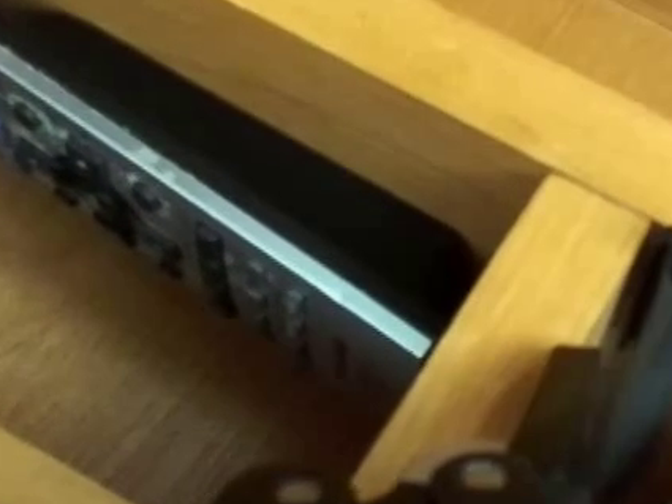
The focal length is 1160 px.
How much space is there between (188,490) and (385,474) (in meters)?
0.156

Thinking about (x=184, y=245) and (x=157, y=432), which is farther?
(x=157, y=432)

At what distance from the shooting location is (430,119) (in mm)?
186

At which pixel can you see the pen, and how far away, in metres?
(656, 373), 0.183 metres

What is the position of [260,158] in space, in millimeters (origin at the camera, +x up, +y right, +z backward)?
(17, -13, -216)

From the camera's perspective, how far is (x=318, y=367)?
232mm

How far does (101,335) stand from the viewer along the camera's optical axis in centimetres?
32.2

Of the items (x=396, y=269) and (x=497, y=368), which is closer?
(x=497, y=368)

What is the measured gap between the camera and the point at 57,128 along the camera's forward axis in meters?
0.221

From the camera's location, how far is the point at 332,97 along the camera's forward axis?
0.199 m

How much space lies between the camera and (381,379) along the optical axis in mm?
215

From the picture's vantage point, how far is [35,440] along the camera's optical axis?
31.3 cm

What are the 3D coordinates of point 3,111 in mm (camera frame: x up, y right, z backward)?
(26, -61, -231)

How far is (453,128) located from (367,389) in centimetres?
6.2

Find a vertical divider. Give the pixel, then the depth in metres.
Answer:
(522, 294), 0.167 metres

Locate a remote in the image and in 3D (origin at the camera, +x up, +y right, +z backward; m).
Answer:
[32, 98], at (0.027, -0.053, -0.220)

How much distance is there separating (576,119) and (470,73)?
1.8 cm

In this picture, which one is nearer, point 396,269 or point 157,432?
point 396,269

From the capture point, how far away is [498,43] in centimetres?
18.5

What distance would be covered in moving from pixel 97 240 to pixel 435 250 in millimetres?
149
